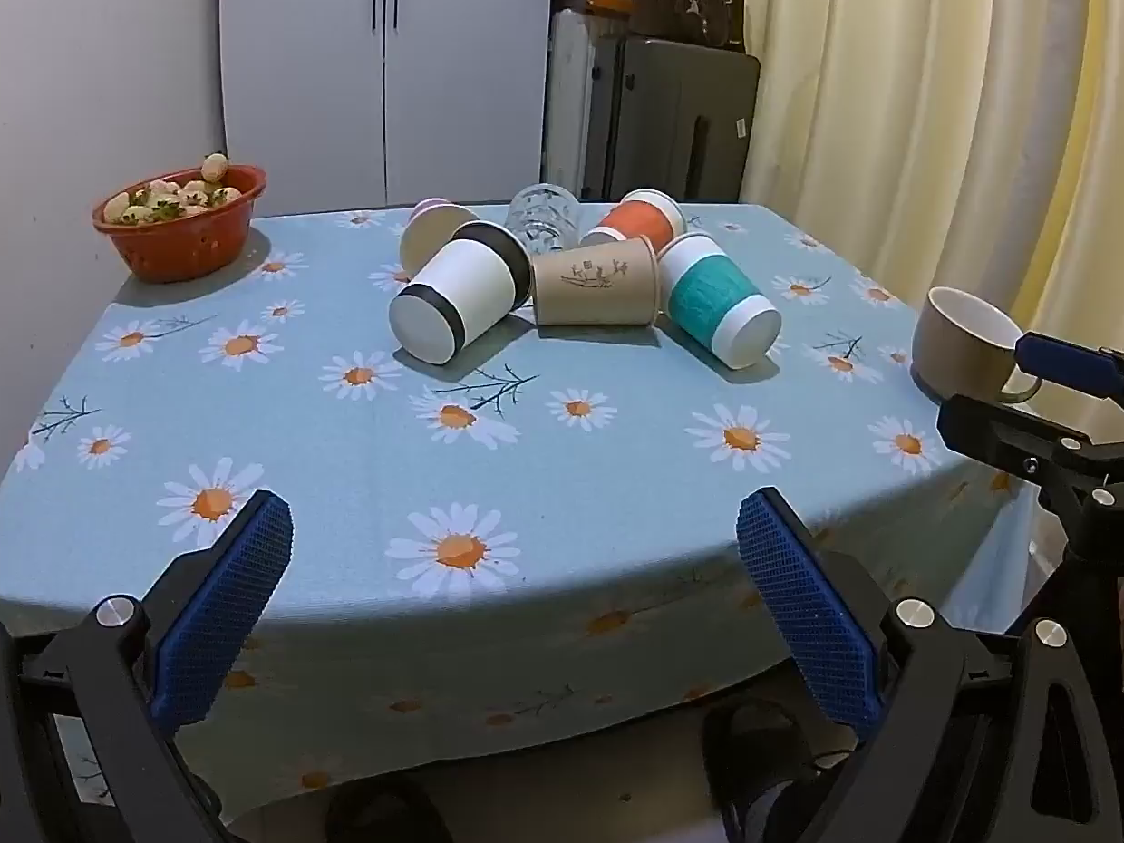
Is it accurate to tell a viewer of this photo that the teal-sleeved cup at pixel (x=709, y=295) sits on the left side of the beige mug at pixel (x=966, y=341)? Yes
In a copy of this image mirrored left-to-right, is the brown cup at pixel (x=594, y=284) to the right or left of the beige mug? Right
